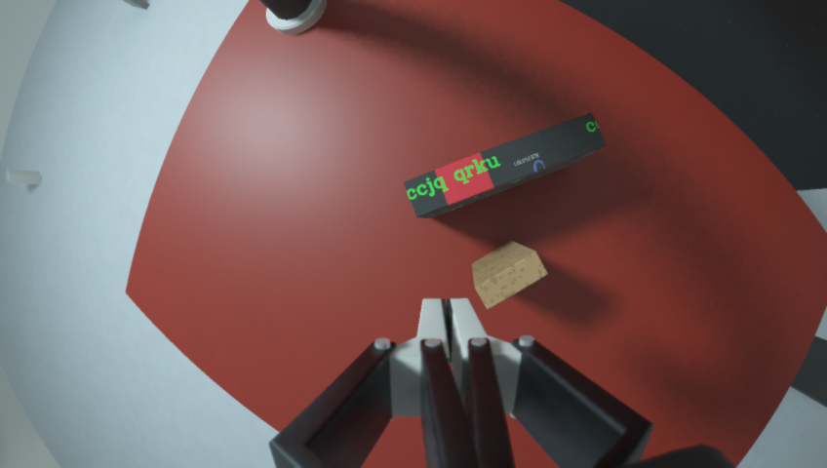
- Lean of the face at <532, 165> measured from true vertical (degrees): 90
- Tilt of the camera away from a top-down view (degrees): 9
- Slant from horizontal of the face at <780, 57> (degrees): 90
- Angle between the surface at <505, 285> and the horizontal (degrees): 0
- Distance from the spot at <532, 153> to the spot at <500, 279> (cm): 10.8
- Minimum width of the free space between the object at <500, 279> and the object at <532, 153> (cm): 5.6
